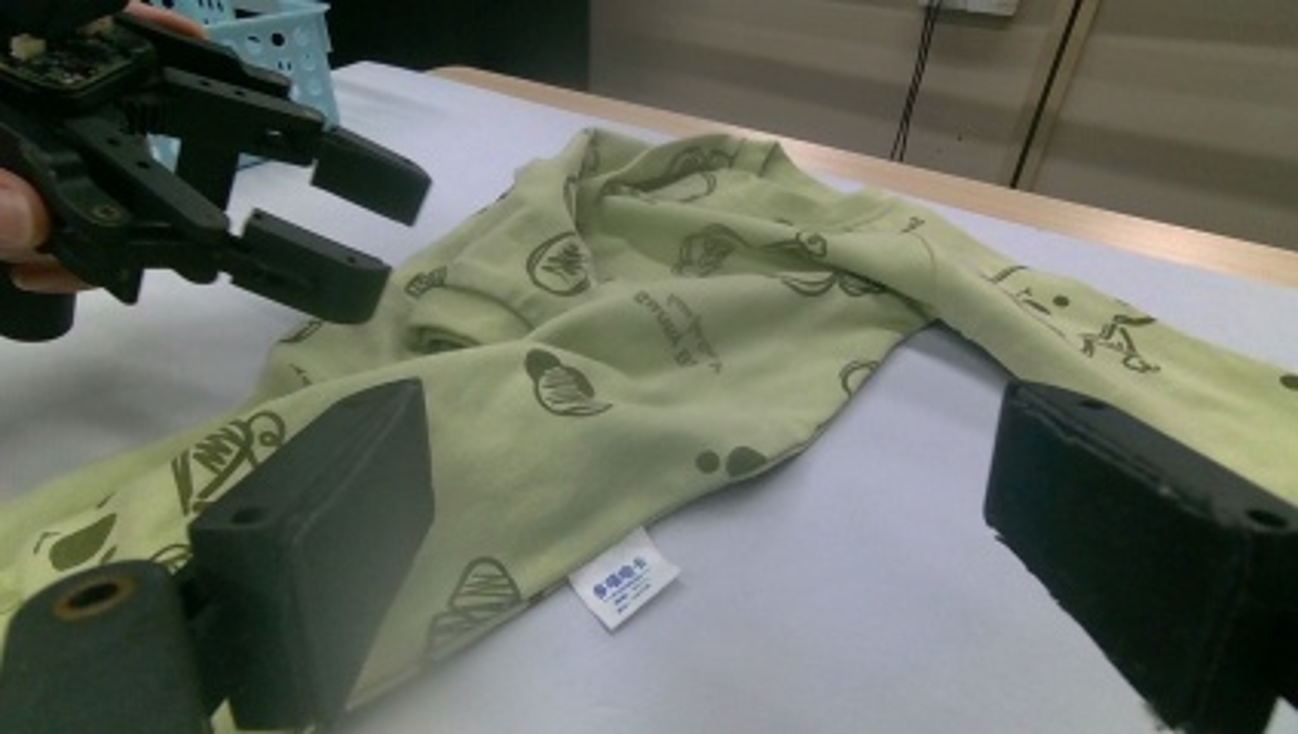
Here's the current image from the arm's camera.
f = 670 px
the small white label camera range: 18 cm.
